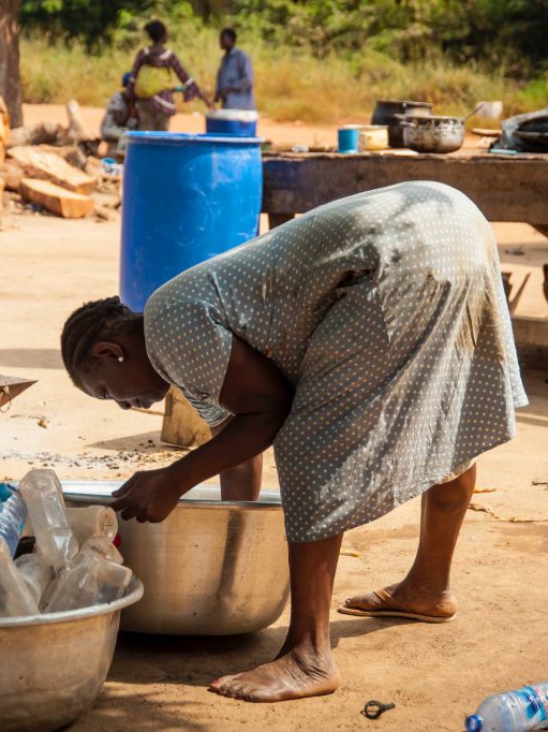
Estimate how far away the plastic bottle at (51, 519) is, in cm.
292.2
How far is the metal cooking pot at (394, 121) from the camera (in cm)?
685.2
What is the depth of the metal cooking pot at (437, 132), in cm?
650.8
